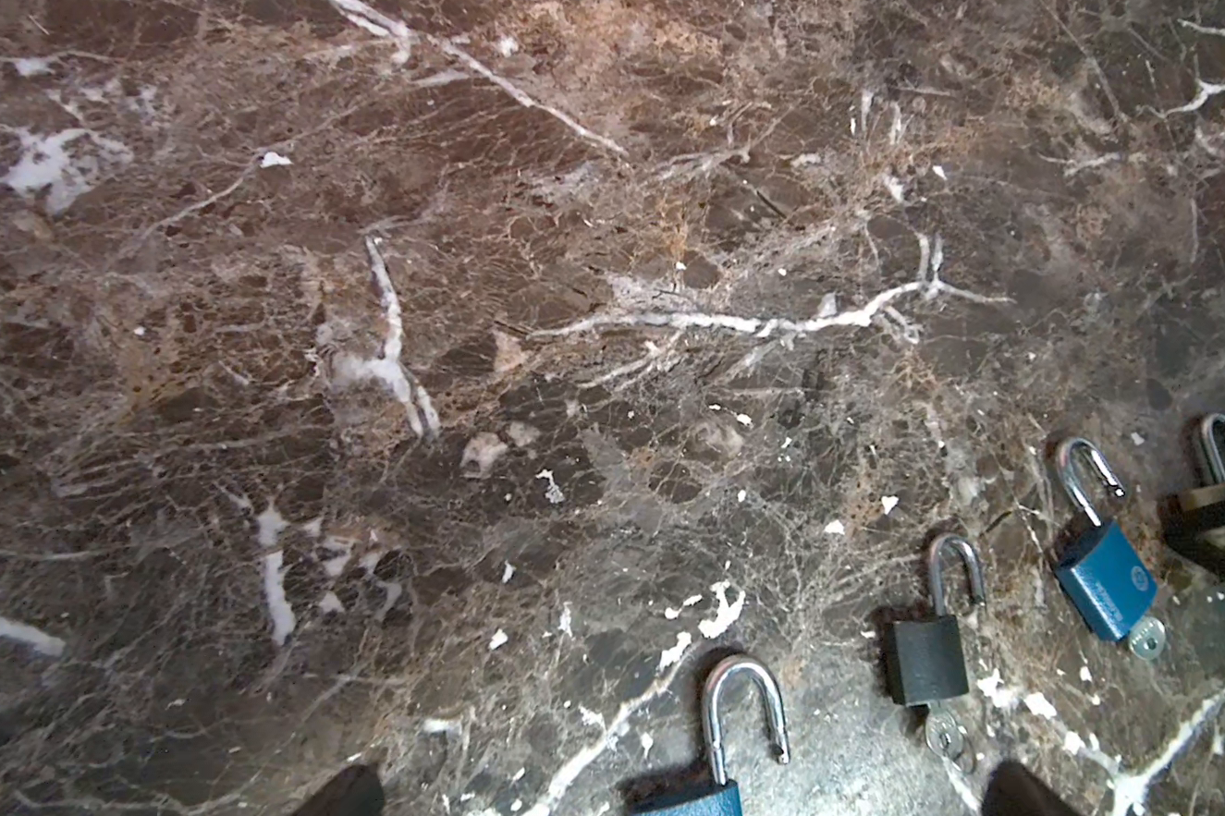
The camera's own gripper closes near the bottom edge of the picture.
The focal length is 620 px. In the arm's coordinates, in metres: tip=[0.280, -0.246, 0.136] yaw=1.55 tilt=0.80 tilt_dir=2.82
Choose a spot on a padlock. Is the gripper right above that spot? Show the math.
Padlock: at (925, 666)
Where the gripper would land: (562, 715)
Offset right in the picture: about 0.133 m
Offset up in the picture: about 0.013 m
Picture right, in the arm's axes = (cos(yaw), sin(yaw)) = (cos(1.55), sin(1.55)) = (0.021, 1.000)
Picture up, in the arm's axes = (-sin(yaw), cos(yaw)) = (-1.000, 0.021)
Move = offset right * picture right + offset up * picture up = 0.133 * (0.021, 1.000) + 0.013 * (-1.000, 0.021) = (-0.010, 0.133) m
Target = tip + move = (0.280, -0.246) + (-0.010, 0.133) = (0.270, -0.113) m
Length of the move = sqrt((-0.010)^2 + 0.133^2) = 0.133 m
Lined up (within 0.02 m)? 0.133 >= 0.02, so no
